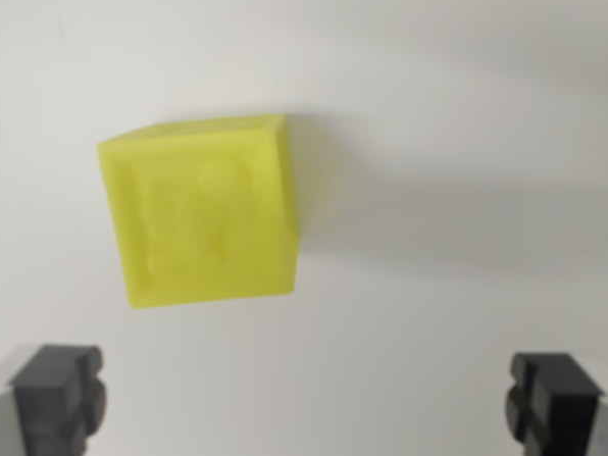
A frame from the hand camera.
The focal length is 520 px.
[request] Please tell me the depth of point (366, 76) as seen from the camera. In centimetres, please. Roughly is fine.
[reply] 20
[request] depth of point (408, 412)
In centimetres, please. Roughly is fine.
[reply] 24
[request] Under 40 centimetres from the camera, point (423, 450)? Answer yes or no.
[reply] yes
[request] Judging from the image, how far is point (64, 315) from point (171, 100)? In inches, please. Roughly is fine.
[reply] 4
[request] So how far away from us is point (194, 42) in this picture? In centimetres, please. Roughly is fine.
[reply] 20
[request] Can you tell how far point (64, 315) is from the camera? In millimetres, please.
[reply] 231
